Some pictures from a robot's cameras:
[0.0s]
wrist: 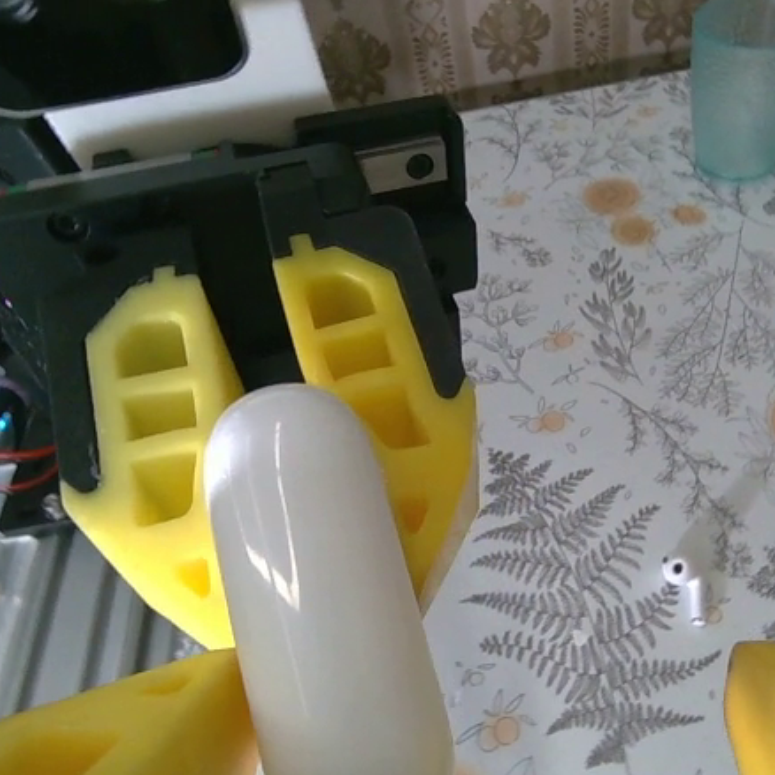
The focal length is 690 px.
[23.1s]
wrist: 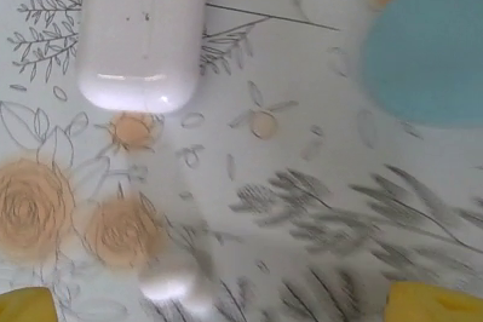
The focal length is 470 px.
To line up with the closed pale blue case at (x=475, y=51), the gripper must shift right.
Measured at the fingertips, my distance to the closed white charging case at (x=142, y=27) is ten centimetres.
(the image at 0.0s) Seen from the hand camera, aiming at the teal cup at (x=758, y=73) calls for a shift up.
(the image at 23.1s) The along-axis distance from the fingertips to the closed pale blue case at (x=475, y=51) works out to six centimetres.
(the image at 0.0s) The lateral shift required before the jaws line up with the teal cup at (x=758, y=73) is sixteen centimetres to the right.
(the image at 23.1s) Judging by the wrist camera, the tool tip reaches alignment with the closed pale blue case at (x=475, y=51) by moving up.
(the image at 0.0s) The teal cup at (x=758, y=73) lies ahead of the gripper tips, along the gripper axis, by thirty-seven centimetres.
